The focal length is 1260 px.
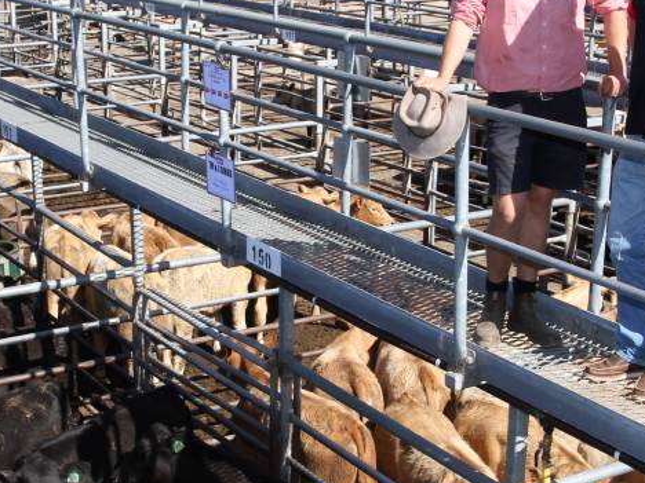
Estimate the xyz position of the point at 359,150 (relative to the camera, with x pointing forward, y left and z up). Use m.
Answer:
(7.53, -0.21, 0.54)

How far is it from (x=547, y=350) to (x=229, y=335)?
3080 mm

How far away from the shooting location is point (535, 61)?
541cm

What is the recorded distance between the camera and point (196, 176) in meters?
8.16

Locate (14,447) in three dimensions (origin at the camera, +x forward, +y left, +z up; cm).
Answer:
(776, 192, -129)

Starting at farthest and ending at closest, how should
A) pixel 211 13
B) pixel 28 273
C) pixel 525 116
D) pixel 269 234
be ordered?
pixel 28 273, pixel 211 13, pixel 269 234, pixel 525 116

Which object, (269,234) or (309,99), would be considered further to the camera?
(309,99)

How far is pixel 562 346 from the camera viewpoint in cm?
529

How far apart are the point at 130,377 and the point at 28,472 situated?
2.02 meters

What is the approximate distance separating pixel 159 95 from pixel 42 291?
1045 cm

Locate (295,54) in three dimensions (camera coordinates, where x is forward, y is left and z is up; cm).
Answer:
(1626, 35, 241)

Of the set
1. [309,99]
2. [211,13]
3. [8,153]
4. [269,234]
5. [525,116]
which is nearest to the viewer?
[525,116]

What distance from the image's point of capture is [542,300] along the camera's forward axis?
5.74 m

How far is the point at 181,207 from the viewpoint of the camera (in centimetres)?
720

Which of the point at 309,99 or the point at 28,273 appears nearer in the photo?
the point at 28,273

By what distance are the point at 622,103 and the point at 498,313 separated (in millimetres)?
1617

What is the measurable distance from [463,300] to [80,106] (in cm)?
416

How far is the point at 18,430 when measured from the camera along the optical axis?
781cm

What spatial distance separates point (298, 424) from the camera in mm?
7073

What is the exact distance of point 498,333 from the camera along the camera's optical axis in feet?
17.1

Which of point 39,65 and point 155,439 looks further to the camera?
point 39,65

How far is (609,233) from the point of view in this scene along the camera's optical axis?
5214mm

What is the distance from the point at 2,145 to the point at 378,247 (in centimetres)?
848
